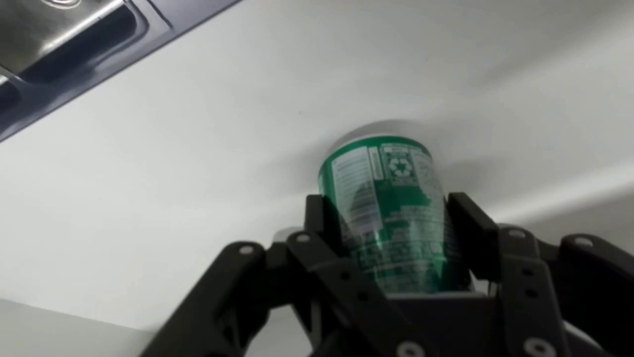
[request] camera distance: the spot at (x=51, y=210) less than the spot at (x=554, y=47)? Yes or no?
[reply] No
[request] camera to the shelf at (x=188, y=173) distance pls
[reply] Around 189 millimetres
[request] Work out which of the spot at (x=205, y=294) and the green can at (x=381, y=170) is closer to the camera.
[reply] The spot at (x=205, y=294)
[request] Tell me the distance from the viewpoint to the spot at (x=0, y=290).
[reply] Around 279 millimetres
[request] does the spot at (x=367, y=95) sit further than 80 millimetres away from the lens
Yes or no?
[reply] Yes
